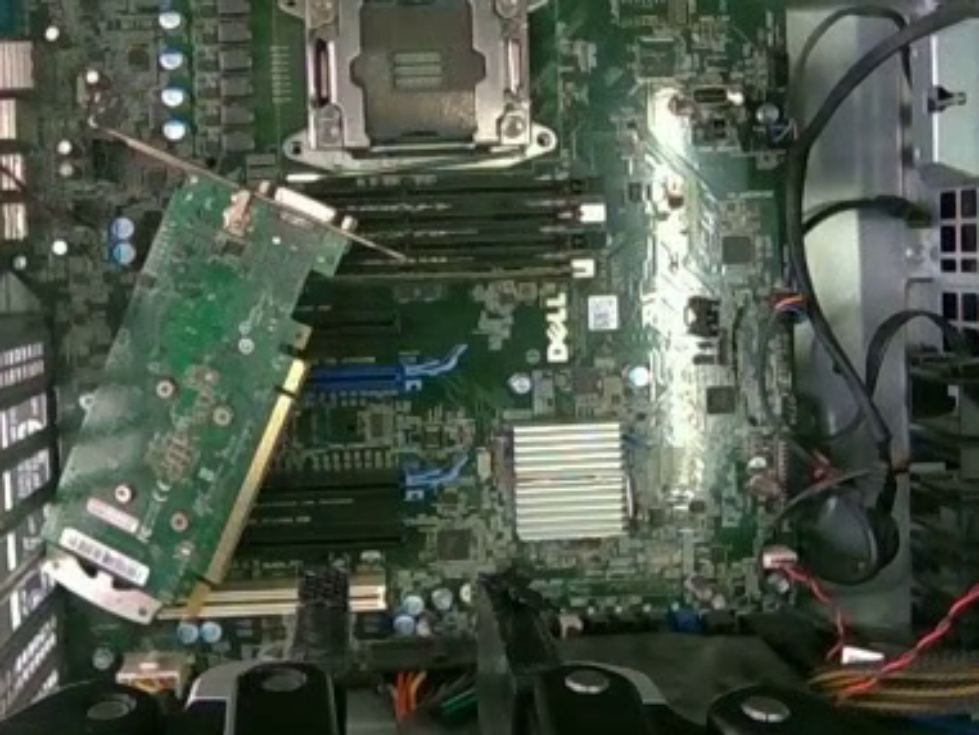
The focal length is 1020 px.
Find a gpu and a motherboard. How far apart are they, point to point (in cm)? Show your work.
Gpu: pixel (183, 397), depth: about 35.8 cm
Motherboard: pixel (659, 181), depth: about 38.9 cm
Difference across the image: about 19.4 cm
Depth difference = 38.9 - 35.8 = 3.1 cm
Total distance = sqrt(difference across the image^2 + depth difference^2) = sqrt(19.4^2 + 3.1^2) = 19.6 cm
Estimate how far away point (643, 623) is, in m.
0.393
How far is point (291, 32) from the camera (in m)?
0.383
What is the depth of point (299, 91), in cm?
38.4
